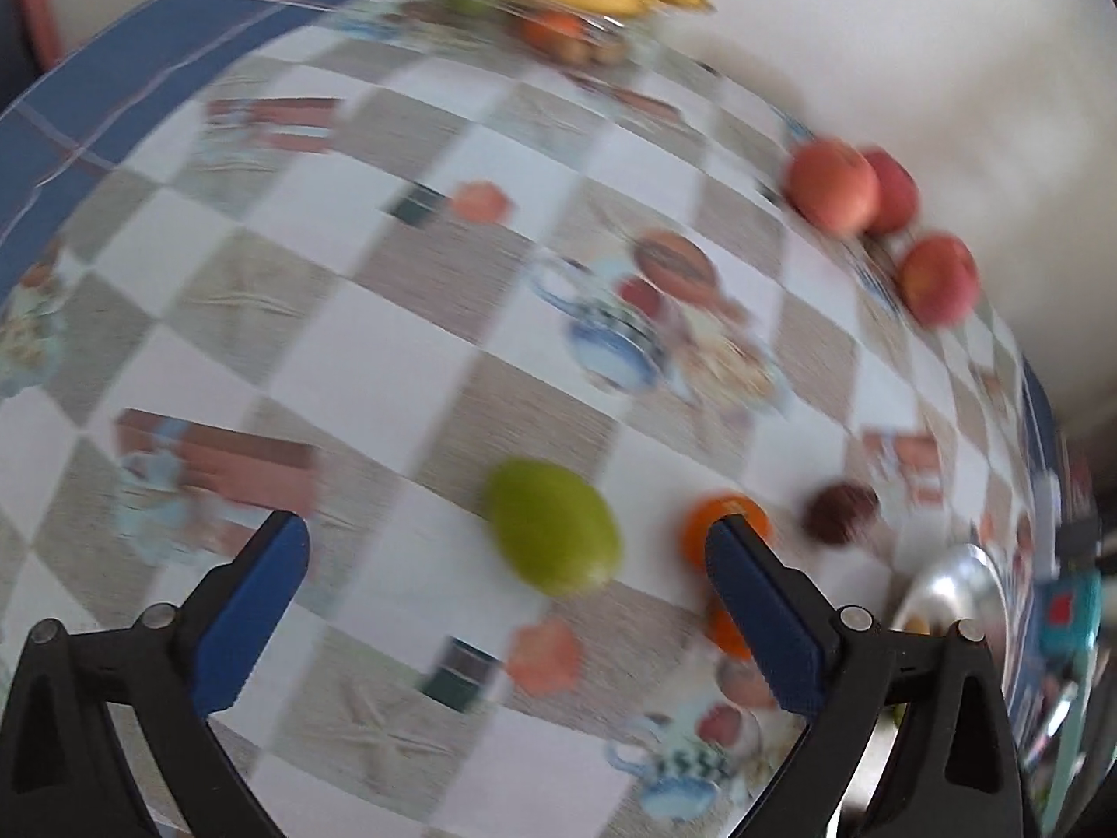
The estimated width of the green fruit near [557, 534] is 3.8cm.
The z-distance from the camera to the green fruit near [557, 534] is 14.1cm.
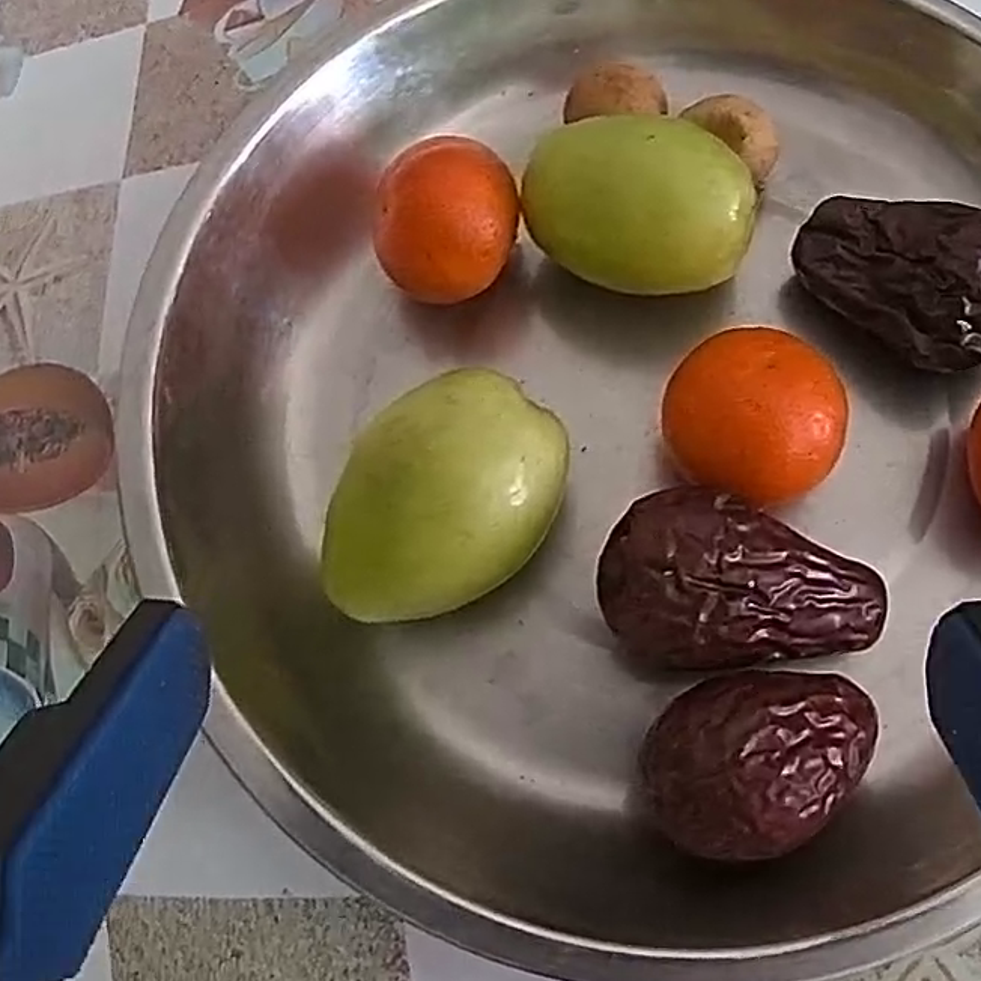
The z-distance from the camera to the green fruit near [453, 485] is 15.9cm.
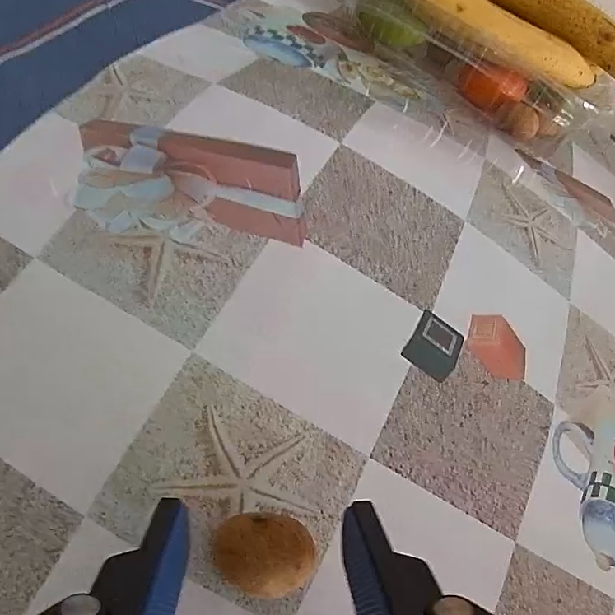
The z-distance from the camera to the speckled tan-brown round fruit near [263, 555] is 12.2cm.
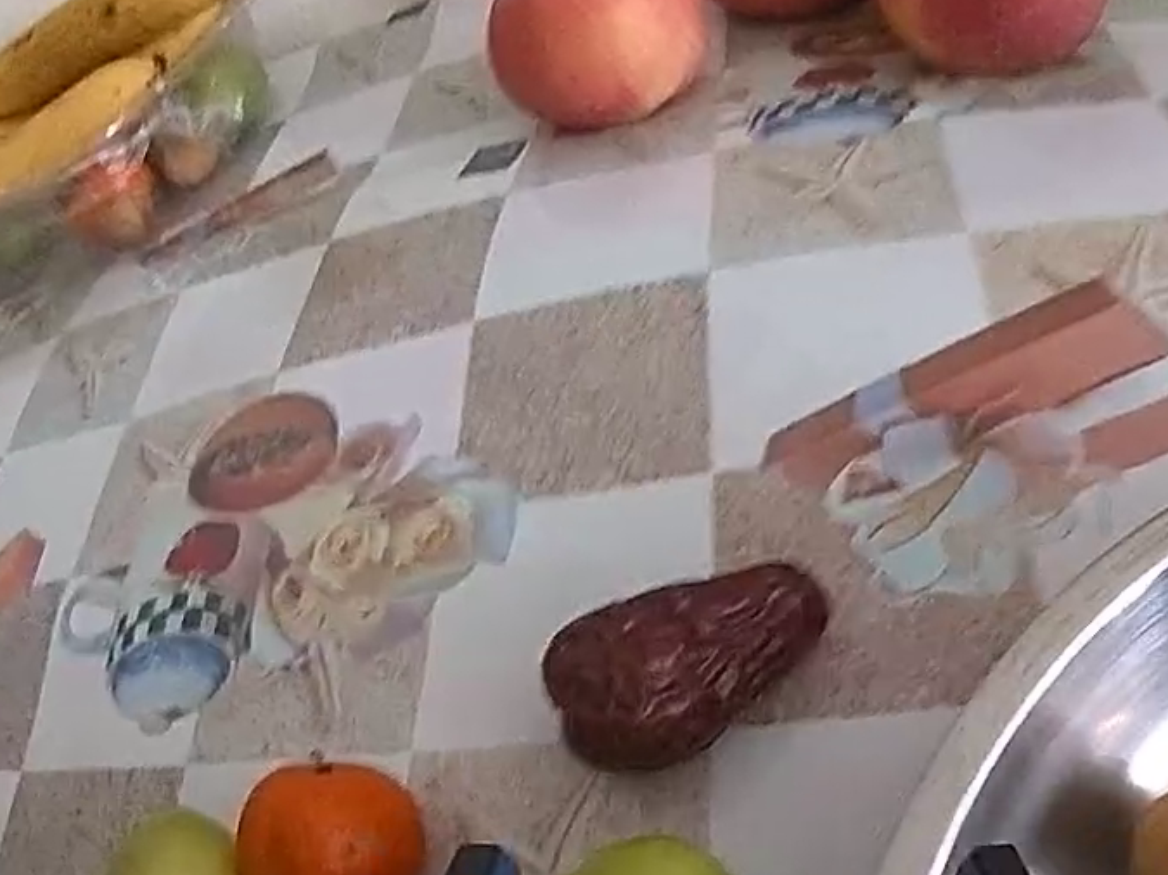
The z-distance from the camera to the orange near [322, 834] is 18.0cm.
